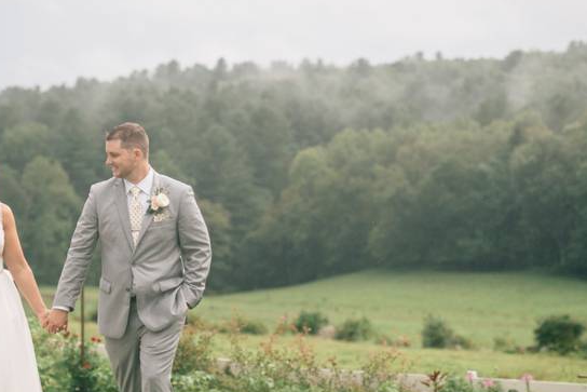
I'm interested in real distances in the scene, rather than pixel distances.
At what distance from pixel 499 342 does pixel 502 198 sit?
41326mm

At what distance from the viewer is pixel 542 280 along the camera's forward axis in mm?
66914

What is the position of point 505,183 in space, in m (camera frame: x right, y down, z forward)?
(17.73, -1.04, 75.26)

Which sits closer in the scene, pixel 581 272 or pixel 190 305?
pixel 190 305

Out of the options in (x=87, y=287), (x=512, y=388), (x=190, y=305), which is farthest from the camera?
(x=87, y=287)

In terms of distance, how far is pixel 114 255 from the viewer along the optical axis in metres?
6.09

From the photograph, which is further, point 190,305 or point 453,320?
point 453,320

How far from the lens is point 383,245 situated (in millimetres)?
78890

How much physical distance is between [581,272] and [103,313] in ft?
215

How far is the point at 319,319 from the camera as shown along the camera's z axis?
1483 inches

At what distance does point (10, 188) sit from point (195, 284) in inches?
2863

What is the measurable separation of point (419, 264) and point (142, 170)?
72.6 metres

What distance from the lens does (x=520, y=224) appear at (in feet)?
237

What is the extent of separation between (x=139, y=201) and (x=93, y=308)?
40048 mm

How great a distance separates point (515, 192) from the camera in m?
74.3

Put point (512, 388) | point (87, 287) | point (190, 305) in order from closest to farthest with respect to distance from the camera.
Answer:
point (190, 305) → point (512, 388) → point (87, 287)

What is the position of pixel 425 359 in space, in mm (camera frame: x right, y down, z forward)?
(3918, 4840, 26218)

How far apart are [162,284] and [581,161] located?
69681 millimetres

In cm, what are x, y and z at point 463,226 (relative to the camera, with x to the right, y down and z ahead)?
(1430, 259, 7531)

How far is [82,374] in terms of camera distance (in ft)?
43.6

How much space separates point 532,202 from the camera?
238 ft

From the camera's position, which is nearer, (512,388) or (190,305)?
(190,305)

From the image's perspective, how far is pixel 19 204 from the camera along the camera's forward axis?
244ft
